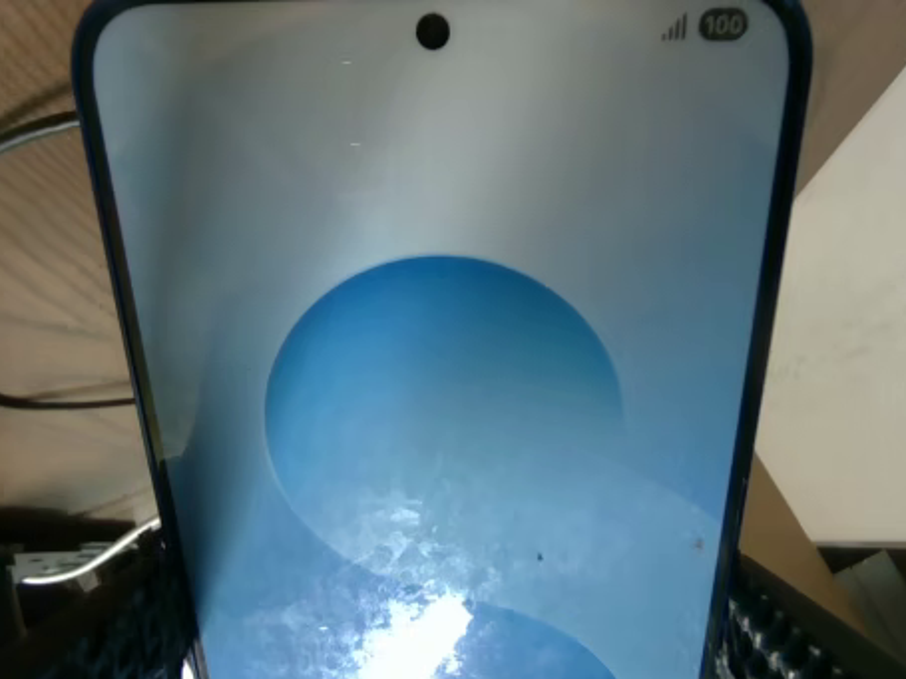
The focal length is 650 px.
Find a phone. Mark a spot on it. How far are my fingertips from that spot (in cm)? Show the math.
Where the fingertips would meet: at (448, 588), depth ≈ 9.5 cm
Phone: at (443, 198), depth ≈ 7.2 cm
Ahead = object depth - fingertip depth = 7.2 - 9.5 = -2.3 cm
Right of the fingertips ≈ 0.0 cm
Down from the fingertips ≈ -5.2 cm
Distance = √(ahead² + right² + down²) = √((-2.3)² + 0.0² + (-5.2)²) = 5.7 cm
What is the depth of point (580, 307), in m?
0.07
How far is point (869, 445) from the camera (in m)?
0.70
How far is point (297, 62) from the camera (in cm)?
6.8
